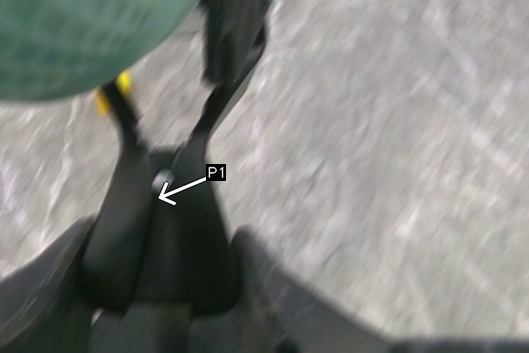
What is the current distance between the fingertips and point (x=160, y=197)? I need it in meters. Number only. 0.032
